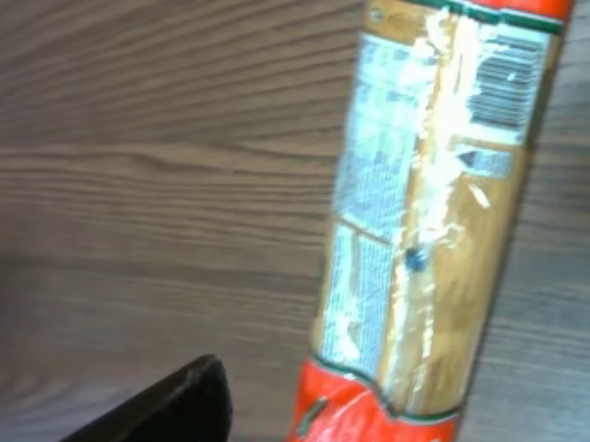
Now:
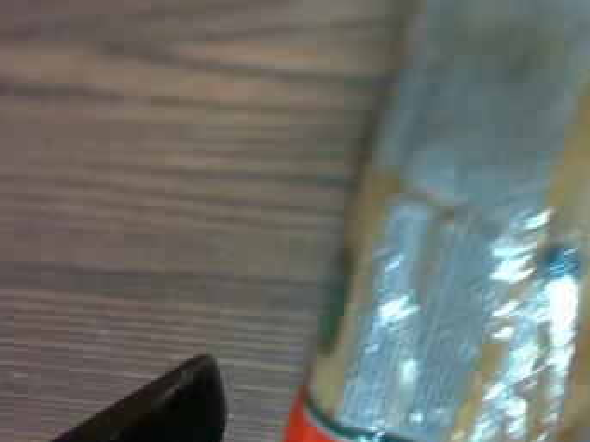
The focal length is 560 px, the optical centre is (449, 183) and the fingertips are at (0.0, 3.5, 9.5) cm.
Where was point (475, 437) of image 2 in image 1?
[390, 366]
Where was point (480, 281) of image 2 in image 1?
[380, 268]
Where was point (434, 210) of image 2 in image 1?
[354, 230]
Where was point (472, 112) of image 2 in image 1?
[363, 178]
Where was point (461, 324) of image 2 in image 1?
[377, 295]
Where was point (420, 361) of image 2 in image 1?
[361, 320]
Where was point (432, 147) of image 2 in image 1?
[350, 196]
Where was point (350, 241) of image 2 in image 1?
[324, 250]
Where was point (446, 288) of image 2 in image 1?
[366, 273]
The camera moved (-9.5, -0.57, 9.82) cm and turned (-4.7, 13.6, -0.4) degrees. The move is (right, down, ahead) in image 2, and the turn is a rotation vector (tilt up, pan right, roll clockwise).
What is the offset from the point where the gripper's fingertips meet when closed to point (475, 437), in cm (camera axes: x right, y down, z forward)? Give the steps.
In image 1: (390, 366)
Lens distortion: small
With the camera's turn undone = (390, 366) rotated by (4.7, -13.6, 0.4) degrees = (251, 324)
Parallax in x = 251 − 475 = -224 px
Pixels from centre = 251 − 449 = -198 px
Depth = (focal length × move right − pixels from centre × move ahead) / parallax = (560 × (-9.5) − (-198) × 9.82) / (-224) = (-5320 − (-1944.36)) / (-224) = -3375.64 / (-224) = 15.1 cm
Right of the camera = (x − centre x) × depth / focal length = (475 − 449) × 15.1 / 560 = 0.7 cm
Down from the camera = (y − centre y) × depth / focal length = (437 − 183) × 15.1 / 560 = 6.8 cm
From the fingertips = (right, down, depth) − fingertips = (0.7, 6.8, 15.1) − (0.0, 3.5, 9.5) = (0.7, 3.3, 5.6) cm
Between the fingers? no
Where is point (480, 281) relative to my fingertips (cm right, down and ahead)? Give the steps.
In image 1: (380, 268)
Lens distortion: small
With the camera's turn undone = (380, 268) rotated by (4.7, -13.6, 0.4) degrees = (239, 224)
Parallax in x = 239 − 480 = -241 px
Pixels from centre = 239 − 449 = -210 px
Depth = (focal length × move right − pixels from centre × move ahead) / parallax = (560 × (-9.5) − (-210) × 9.82) / (-241) = (-5320 − (-2062.2)) / (-241) = -3257.8 / (-241) = 13.5 cm
Right of the camera = (x − centre x) × depth / focal length = (480 − 449) × 13.5 / 560 = 0.7 cm
Down from the camera = (y − centre y) × depth / focal length = (281 − 183) × 13.5 / 560 = 2.4 cm
From the fingertips = (right, down, depth) − fingertips = (0.7, 2.4, 13.5) − (0.0, 3.5, 9.5) = (0.7, -1.1, 4.0) cm
Between the fingers? no
